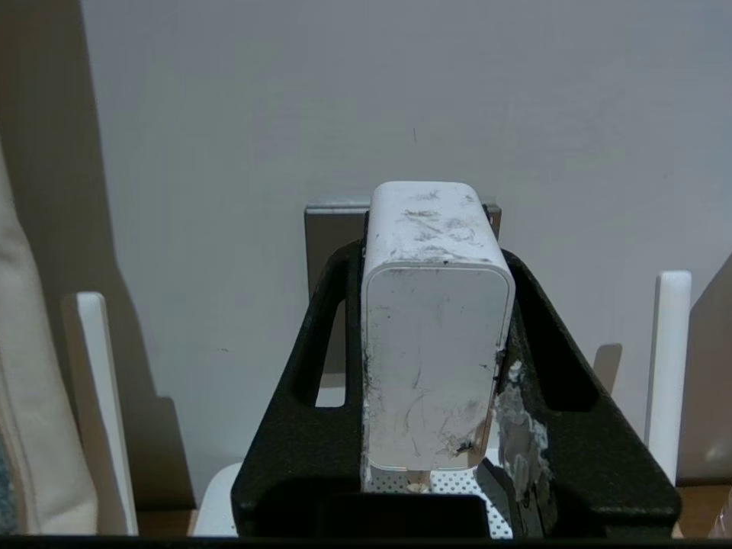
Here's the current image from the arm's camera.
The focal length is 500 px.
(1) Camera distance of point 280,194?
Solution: Point 280,194 sits about 232 mm away.
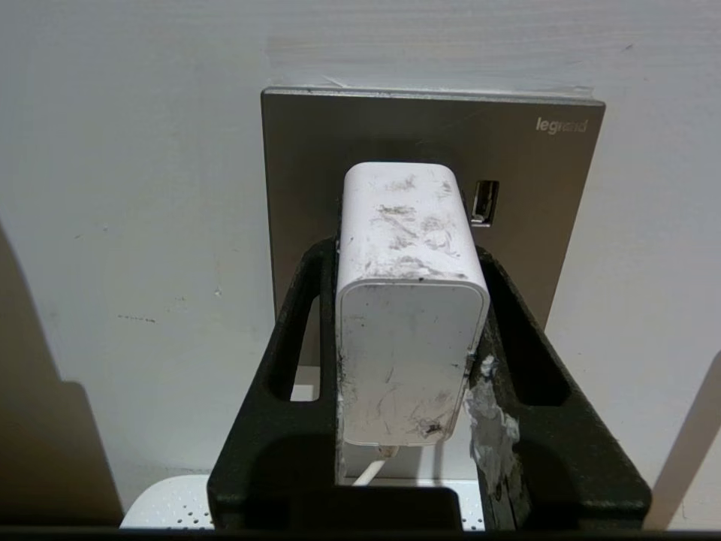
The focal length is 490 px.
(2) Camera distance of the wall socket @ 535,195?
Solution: The wall socket @ 535,195 sits about 139 mm away.
